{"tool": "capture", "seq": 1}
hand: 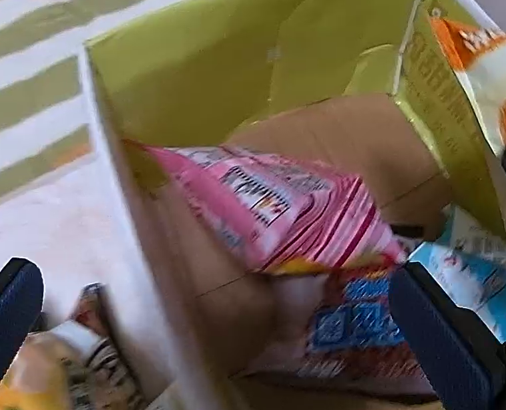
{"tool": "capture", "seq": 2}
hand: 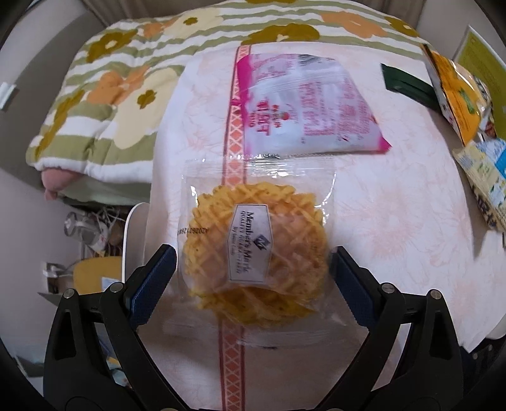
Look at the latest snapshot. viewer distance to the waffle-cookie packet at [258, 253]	96 millimetres
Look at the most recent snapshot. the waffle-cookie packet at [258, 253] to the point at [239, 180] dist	61 millimetres
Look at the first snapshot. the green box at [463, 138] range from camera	292 millimetres
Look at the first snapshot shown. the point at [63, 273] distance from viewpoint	267 millimetres
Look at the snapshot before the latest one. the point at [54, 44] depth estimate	563 millimetres
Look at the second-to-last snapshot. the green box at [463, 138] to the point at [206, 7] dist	219 millimetres
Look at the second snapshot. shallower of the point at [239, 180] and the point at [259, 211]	The point at [259, 211]
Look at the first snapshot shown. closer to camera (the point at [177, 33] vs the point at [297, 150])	The point at [177, 33]
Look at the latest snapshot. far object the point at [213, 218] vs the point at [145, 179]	The point at [145, 179]
